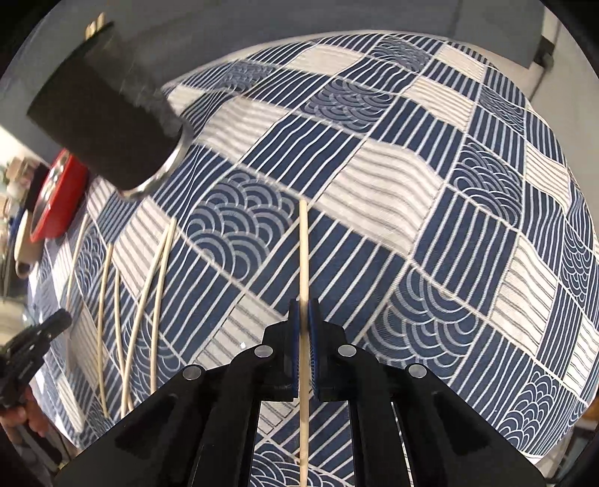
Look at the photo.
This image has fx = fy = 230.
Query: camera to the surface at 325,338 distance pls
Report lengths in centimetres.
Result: 9
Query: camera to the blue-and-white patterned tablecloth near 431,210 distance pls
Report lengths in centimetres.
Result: 14
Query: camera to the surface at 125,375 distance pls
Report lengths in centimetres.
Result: 14
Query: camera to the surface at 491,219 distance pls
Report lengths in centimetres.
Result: 13
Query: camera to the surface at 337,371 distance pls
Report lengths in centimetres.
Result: 7
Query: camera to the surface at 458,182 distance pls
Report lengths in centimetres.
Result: 14
